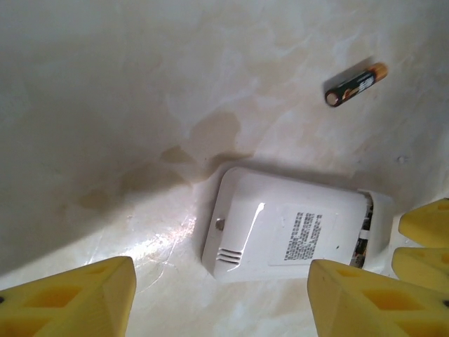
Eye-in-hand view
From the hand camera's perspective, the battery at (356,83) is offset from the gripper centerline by 5 cm up.
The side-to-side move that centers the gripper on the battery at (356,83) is 7 cm to the right.
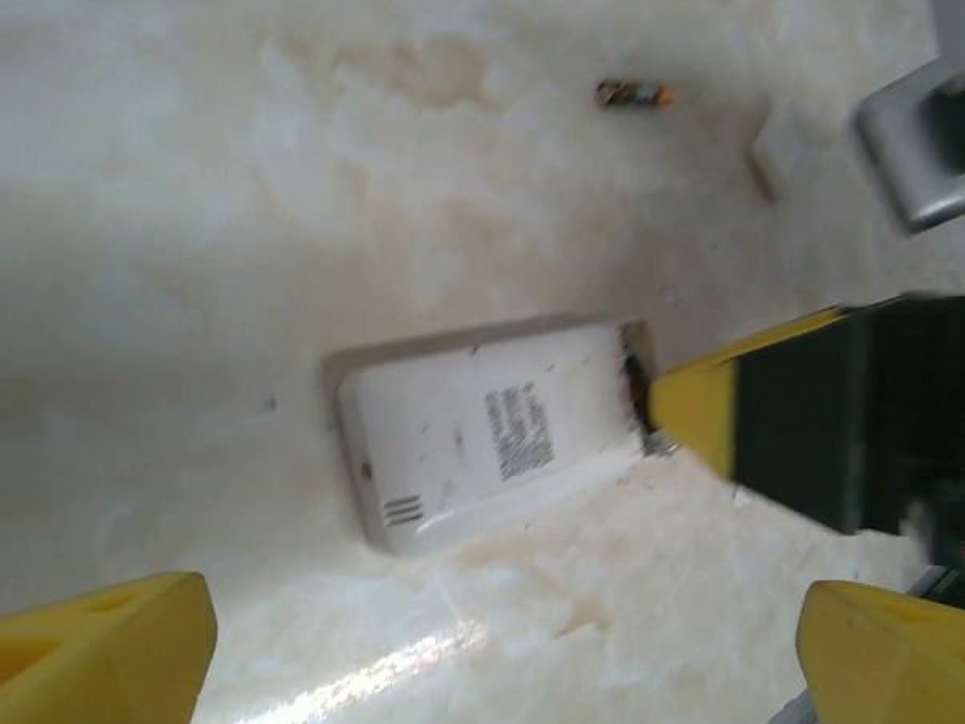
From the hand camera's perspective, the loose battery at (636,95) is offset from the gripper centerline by 6 cm up.
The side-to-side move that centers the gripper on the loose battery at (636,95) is 5 cm to the right.
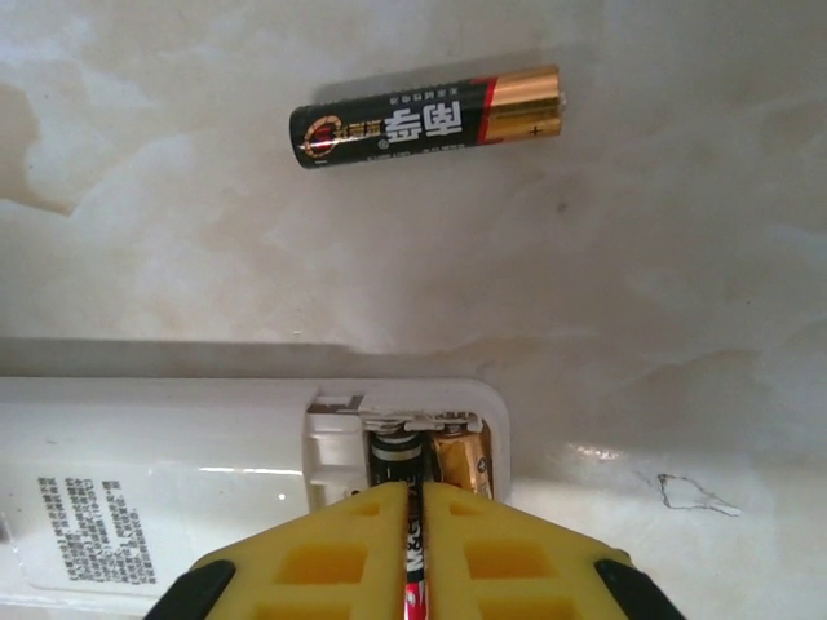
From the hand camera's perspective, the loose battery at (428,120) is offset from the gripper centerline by 7 cm up.
